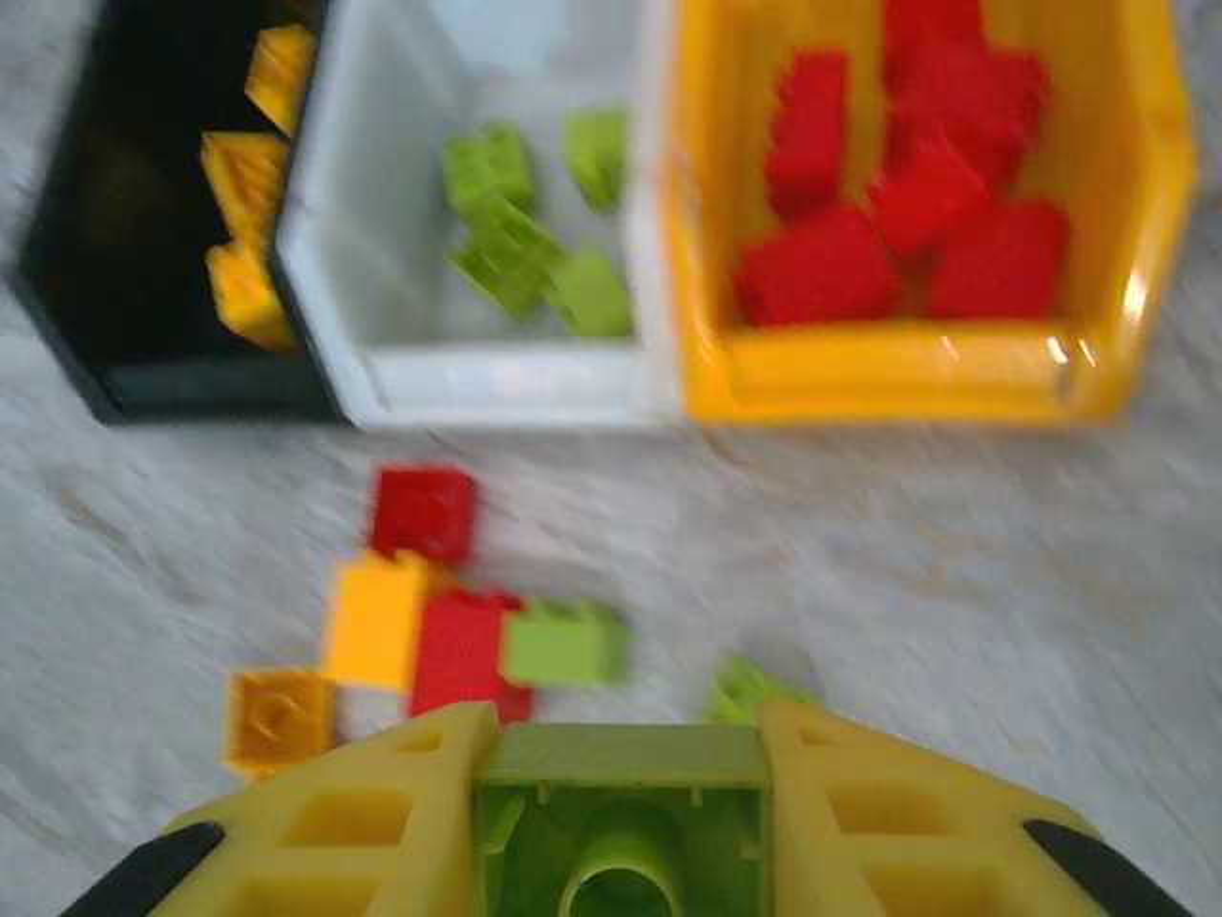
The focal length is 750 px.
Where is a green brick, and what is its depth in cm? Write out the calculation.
Position in the image: (558, 644)
Opposite edges: (505, 641), (627, 641)
Size in the image = 627 − 505 = 122 px
Real size ≈ 3.9 cm
Depth = focal length × real size / size in the image = 750 × 3.9 / 122 = 24.0 cm
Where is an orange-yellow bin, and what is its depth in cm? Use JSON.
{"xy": [1114, 157], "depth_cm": 18.2}
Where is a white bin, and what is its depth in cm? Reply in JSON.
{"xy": [417, 352], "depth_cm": 24.8}
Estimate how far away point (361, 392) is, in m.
0.256
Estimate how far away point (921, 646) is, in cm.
22.5
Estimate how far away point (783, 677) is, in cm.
23.3
